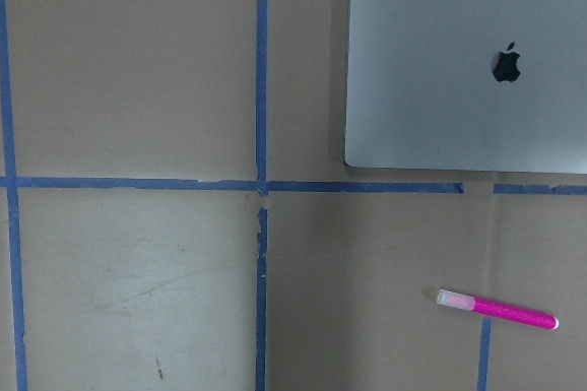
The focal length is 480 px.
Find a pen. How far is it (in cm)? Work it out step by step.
Pixel: (496, 310)
Edge pixels: (437, 296), (557, 323)
Size in pixels = sqrt((557 - 437)^2 + (323 - 296)^2) = 123 px
Actual size: about 13.7 cm
Distance = focal length * actual size / size in pixels = 480 * 13.7 / 123 = 53.5 cm
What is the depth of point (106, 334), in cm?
48.8
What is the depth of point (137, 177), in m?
0.46
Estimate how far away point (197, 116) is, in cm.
45.5
